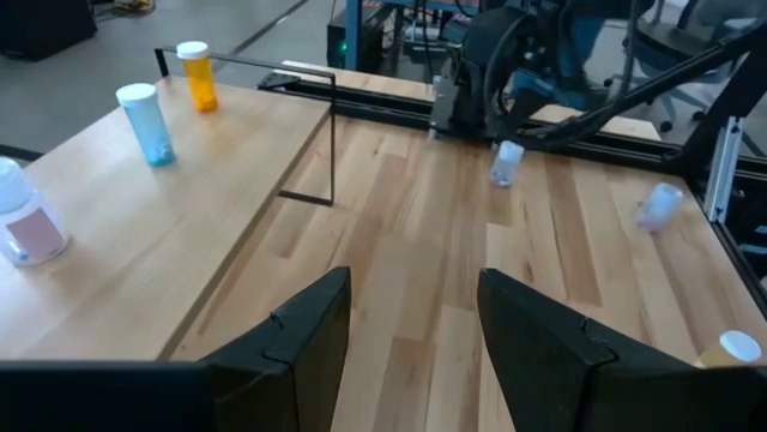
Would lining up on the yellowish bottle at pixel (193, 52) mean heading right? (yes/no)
No
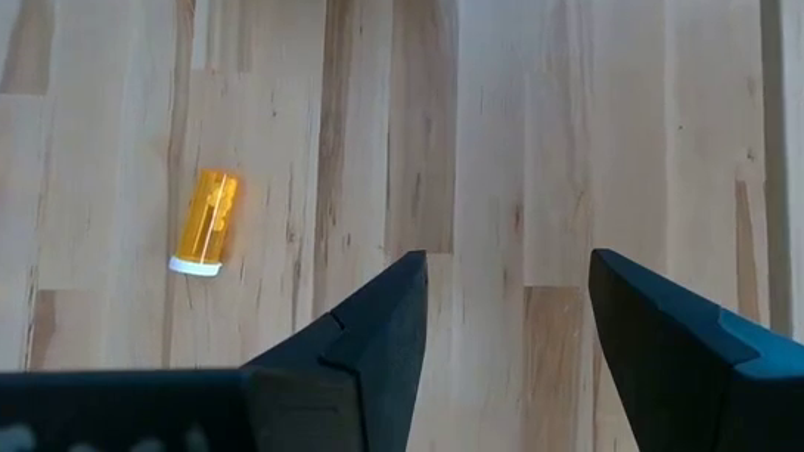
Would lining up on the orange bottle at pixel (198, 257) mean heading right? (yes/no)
No
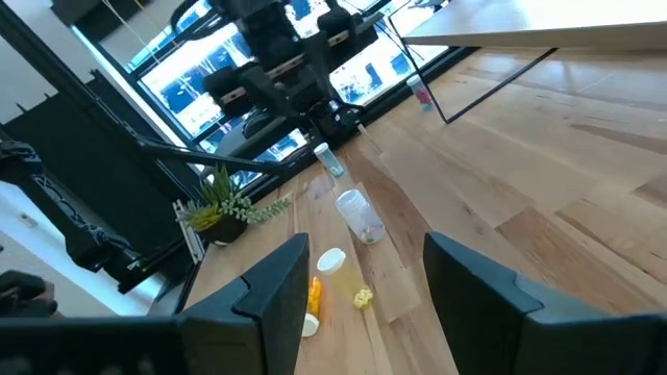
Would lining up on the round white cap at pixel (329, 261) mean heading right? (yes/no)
No
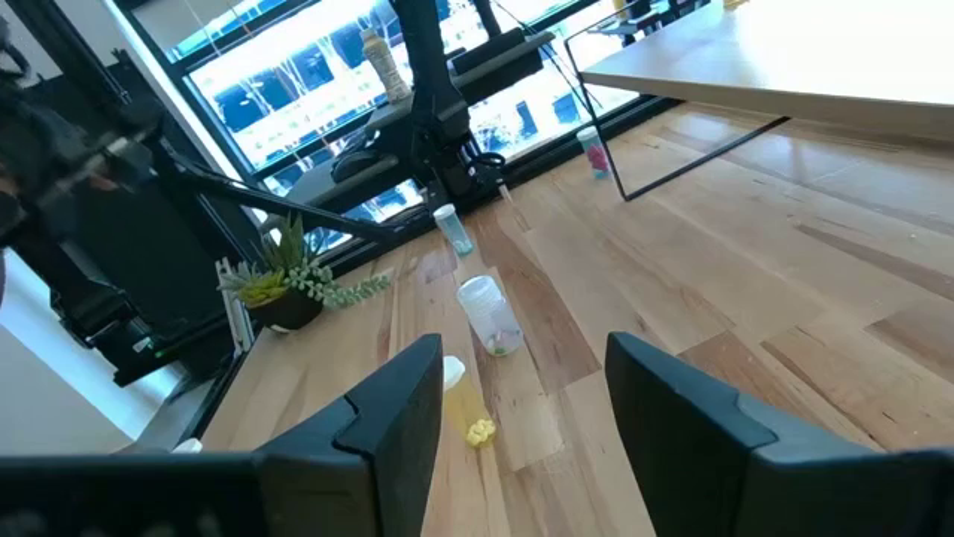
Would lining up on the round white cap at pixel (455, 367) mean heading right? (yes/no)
No
